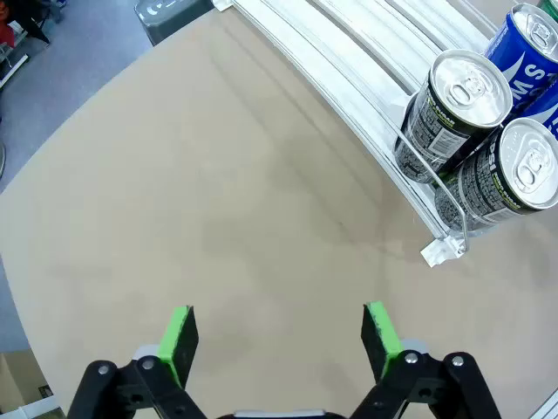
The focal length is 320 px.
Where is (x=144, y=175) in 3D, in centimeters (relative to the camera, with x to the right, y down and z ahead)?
(-13.6, -3.7, 29.4)

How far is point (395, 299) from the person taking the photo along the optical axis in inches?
9.61

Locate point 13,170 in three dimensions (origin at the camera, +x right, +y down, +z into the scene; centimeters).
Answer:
(-161.9, -25.3, 140.2)

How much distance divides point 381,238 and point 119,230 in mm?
249

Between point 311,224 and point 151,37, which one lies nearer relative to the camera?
point 311,224

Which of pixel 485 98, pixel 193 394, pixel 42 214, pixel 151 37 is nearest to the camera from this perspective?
pixel 485 98

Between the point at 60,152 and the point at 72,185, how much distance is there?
57 millimetres

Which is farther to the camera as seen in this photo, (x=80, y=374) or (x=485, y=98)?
(x=80, y=374)

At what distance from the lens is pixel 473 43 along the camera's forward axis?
0.269 meters

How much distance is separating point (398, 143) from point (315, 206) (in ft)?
0.287

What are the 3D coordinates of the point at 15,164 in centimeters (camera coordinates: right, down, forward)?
(-161.2, -29.1, 140.8)

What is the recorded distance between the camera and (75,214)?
0.985 feet

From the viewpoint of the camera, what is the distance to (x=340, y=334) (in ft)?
0.804

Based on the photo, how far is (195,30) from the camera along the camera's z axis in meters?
0.321

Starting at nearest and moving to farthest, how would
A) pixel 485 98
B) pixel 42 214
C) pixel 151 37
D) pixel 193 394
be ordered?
pixel 485 98 → pixel 193 394 → pixel 42 214 → pixel 151 37

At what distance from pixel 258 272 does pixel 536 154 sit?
0.224 metres

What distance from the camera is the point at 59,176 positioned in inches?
12.34

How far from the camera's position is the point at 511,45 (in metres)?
0.137

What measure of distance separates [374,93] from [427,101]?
0.128 meters

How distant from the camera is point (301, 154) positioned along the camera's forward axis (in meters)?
0.276

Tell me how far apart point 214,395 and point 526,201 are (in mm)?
282

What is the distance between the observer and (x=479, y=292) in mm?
234

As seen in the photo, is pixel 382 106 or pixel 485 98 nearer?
pixel 485 98
